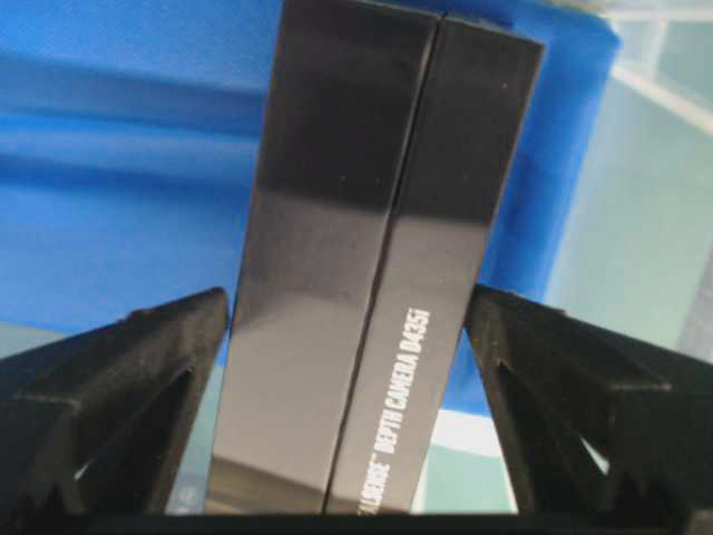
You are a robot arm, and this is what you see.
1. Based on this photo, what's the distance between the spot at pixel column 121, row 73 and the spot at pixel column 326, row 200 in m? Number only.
0.117
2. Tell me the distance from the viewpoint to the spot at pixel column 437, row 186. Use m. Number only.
0.139
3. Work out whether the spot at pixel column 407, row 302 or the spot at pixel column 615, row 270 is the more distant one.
spot at pixel column 615, row 270
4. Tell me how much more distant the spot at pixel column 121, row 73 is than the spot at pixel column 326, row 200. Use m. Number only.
0.083
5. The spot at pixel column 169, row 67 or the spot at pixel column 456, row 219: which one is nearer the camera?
spot at pixel column 456, row 219
